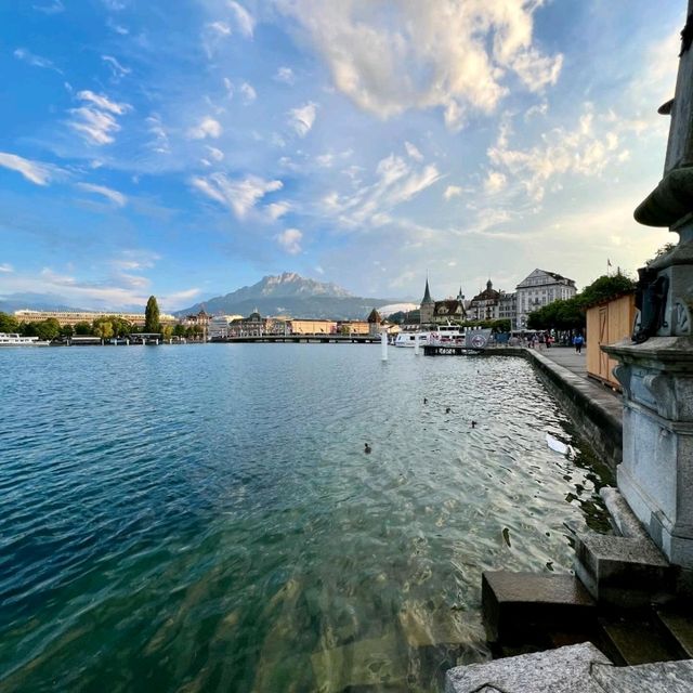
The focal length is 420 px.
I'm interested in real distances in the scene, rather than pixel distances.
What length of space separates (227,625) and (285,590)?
0.91m

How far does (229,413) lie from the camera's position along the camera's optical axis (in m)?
20.4

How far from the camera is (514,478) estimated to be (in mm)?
10141

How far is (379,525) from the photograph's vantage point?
7754 millimetres

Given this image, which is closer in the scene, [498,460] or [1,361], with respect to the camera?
[498,460]

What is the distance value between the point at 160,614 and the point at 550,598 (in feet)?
15.4

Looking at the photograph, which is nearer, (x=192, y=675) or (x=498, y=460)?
(x=192, y=675)

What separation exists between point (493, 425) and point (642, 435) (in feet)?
39.4

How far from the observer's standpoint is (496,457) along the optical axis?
11914mm

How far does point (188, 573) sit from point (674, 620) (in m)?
5.98

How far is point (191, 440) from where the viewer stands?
14.9 metres

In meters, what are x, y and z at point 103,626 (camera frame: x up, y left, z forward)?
(-3.49, 3.03, 5.20)

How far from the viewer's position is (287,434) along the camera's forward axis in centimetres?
1555

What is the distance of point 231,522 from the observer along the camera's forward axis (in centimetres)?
807

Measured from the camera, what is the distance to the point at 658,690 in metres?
2.36

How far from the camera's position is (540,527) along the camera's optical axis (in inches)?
293

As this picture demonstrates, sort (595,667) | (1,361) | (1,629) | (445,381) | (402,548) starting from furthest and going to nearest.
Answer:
1. (1,361)
2. (445,381)
3. (402,548)
4. (1,629)
5. (595,667)

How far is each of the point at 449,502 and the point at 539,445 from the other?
19.7 ft

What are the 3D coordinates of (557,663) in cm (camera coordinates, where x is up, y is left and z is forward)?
(-202, -135, 267)

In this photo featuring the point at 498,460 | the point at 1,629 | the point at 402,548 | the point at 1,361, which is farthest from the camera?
the point at 1,361

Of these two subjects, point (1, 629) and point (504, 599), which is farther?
point (1, 629)

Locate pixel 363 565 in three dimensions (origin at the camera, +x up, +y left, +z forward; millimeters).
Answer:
(-3370, -258, 6414)

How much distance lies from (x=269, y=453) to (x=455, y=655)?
30.8ft
